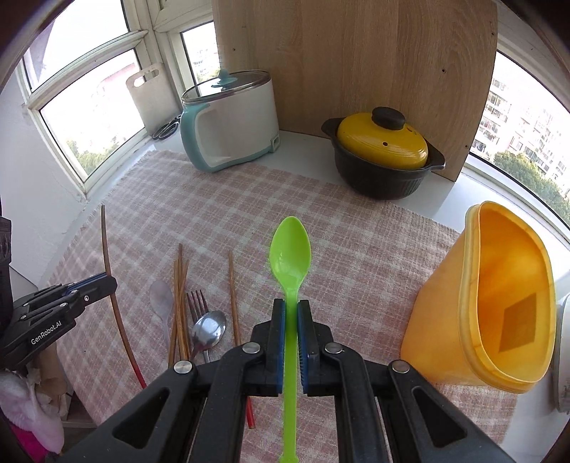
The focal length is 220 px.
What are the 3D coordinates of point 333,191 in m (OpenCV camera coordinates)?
(0.072, -0.088, 0.327)

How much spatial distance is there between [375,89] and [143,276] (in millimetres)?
491

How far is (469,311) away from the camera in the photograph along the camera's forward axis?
0.283 feet

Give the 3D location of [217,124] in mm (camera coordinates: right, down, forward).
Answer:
(-113, -199, 302)

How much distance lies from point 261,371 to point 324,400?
165 mm

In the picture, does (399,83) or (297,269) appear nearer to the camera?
(297,269)

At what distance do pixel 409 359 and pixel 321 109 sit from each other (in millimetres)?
438

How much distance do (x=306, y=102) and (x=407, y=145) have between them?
236 mm

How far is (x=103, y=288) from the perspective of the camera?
147 mm

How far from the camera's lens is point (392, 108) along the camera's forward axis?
300 mm

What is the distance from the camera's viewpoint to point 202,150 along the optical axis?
0.313m

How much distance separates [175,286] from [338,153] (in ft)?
0.966

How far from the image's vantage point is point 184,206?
342 millimetres

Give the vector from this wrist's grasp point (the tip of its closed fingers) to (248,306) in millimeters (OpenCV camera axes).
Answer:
(-46, 32, 115)

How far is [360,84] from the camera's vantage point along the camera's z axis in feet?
0.966

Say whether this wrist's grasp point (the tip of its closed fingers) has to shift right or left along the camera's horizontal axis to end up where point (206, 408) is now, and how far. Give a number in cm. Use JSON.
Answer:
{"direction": "left", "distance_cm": 2.4}

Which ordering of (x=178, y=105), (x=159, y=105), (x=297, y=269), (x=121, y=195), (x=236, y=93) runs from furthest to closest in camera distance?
(x=178, y=105) > (x=159, y=105) > (x=121, y=195) > (x=236, y=93) > (x=297, y=269)

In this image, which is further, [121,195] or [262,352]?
[121,195]

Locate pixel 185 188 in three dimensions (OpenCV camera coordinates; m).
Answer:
(-0.188, -0.109, 0.366)

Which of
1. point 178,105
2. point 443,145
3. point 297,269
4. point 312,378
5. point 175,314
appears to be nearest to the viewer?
point 312,378

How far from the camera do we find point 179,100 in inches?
21.55

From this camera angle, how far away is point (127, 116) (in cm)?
46.8

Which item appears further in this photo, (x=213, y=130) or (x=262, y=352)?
(x=213, y=130)

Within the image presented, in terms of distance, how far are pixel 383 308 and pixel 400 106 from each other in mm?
337

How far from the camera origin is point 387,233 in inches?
10.99

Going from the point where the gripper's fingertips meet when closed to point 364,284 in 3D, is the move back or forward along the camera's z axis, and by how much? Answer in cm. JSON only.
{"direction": "forward", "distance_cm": 11.6}

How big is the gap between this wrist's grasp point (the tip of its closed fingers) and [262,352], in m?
0.055
